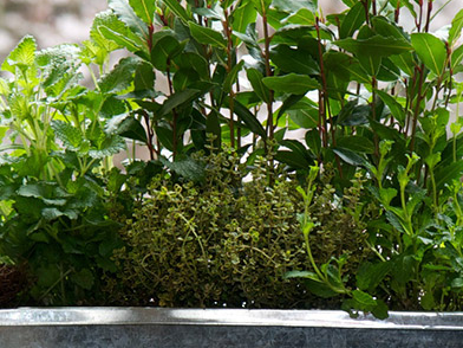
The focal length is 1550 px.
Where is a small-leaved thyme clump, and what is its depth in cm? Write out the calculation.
Position in the image: (233, 239)
Edge pixels: (115, 256), (363, 223)
Apparent size = sqrt((363 - 115)**2 + (256 - 223)**2) = 250 px
True size ~ 19.7 cm
Distance = focal length * true size / apparent size = 1550 * 19.7 / 250 = 122.1 cm
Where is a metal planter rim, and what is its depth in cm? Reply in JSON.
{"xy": [207, 314], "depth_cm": 116.3}
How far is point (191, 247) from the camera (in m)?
1.20
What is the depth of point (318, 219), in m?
1.22
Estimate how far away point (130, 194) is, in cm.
125.8
